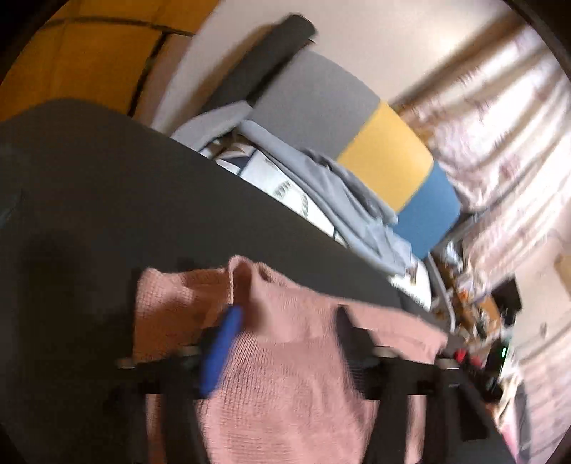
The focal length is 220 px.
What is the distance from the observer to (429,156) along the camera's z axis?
808 mm

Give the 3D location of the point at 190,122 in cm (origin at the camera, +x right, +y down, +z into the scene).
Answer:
(-20.7, -27.6, 39.1)

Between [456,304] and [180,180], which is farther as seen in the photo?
[456,304]

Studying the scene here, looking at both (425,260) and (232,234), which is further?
(425,260)

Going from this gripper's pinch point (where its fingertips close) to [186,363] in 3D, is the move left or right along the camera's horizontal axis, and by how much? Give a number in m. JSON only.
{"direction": "left", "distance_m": 0.035}

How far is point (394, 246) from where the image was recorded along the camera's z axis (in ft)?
2.62

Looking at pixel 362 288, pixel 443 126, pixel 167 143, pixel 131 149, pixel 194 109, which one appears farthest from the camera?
pixel 194 109

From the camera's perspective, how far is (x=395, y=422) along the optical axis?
0.133ft

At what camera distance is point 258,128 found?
2.071 feet

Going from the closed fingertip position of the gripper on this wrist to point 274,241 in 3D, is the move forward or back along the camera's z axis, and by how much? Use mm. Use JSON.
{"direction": "forward", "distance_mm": 161}

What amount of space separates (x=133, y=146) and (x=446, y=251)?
1654mm

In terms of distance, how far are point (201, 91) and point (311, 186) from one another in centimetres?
84.3

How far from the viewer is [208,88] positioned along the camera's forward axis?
858 millimetres

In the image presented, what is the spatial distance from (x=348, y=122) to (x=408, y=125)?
404 millimetres

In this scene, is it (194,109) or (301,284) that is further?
(194,109)

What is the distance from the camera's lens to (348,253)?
15.97 inches

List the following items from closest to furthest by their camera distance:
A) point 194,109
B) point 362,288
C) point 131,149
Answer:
point 131,149
point 362,288
point 194,109

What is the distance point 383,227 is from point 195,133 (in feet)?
2.51

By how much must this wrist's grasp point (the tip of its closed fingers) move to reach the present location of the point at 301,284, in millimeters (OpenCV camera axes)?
(21, 11, 146)

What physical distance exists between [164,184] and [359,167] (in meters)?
0.77

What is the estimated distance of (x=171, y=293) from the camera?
0.510 ft

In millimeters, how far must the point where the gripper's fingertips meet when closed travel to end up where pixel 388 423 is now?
95

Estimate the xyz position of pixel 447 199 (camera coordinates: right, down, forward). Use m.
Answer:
(0.852, -0.259, 0.898)

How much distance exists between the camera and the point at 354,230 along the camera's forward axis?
0.69 metres

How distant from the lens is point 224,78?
694mm

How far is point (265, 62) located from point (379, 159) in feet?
2.03

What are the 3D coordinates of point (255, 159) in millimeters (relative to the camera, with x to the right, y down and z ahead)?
(-82, -249, 577)
